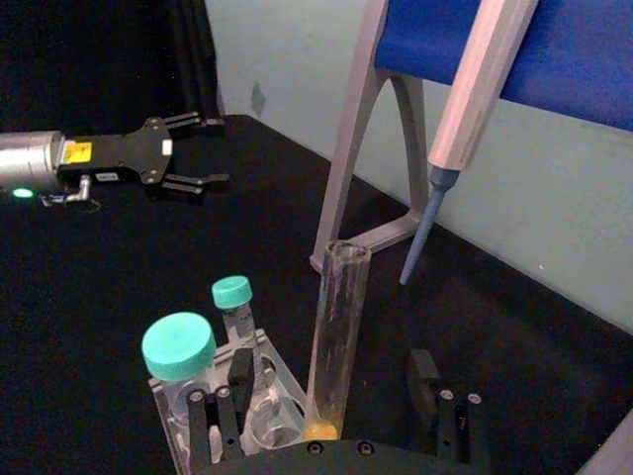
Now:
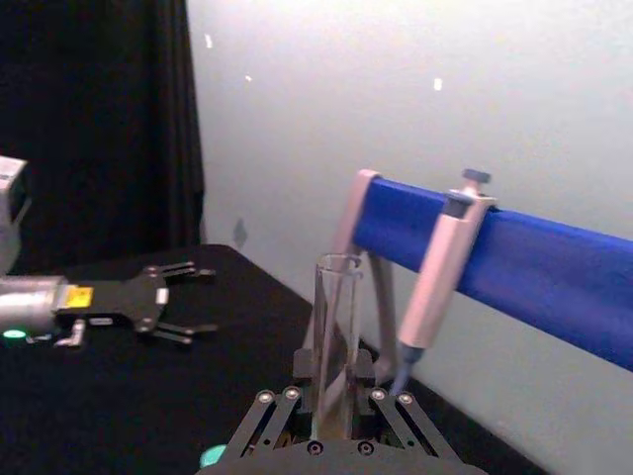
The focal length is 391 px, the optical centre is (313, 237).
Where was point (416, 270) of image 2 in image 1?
[452, 83]
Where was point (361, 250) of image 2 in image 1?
[384, 78]
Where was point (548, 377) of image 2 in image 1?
[603, 212]
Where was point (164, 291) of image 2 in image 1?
[169, 142]
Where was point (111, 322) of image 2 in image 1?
[117, 177]
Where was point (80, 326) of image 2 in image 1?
[86, 181]
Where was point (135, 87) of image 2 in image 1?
out of view
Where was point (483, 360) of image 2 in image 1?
[525, 202]
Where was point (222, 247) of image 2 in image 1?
[241, 117]
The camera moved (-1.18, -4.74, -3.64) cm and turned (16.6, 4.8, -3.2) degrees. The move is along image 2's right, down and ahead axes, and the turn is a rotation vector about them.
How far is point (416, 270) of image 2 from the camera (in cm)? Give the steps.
In image 1: (452, 83)
Lens distortion: small
Corrected for the turn = (452, 83) rotated by (-16.6, -4.8, 3.2) degrees = (413, 212)
Shift in y = 212 − 270 = -58 px
Pixels from centre = 212 − 237 = -25 px
Depth = (focal length × move down − pixels from centre × move ahead) / shift = (391 × (-4.74) − (-25) × (-3.64)) / (-58) = (-1853.34 − 91) / (-58) = -1944.34 / (-58) = 33.5 cm
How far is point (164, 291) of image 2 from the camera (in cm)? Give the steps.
In image 1: (169, 142)
Lens distortion: small
Corrected for the turn = (169, 142) rotated by (-16.6, -4.8, 3.2) degrees = (138, 247)
Shift in y = 247 − 291 = -44 px
Pixels from centre = 247 − 237 = 10 px
Depth = (focal length × move down − pixels from centre × move ahead) / shift = (391 × (-4.74) − 10 × (-3.64)) / (-44) = (-1853.34 − (-36.4)) / (-44) = -1816.94 / (-44) = 41.3 cm
